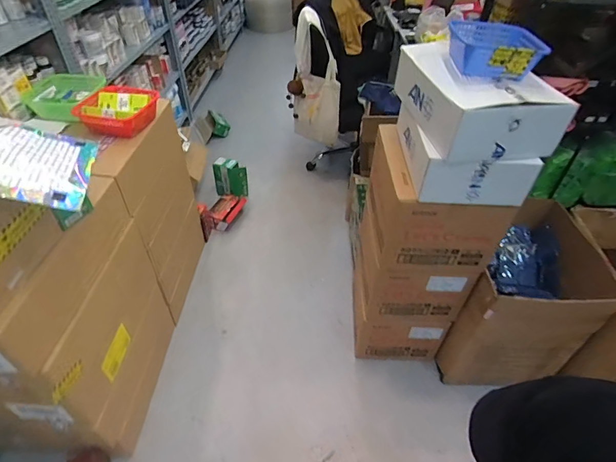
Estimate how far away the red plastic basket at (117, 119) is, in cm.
126.7
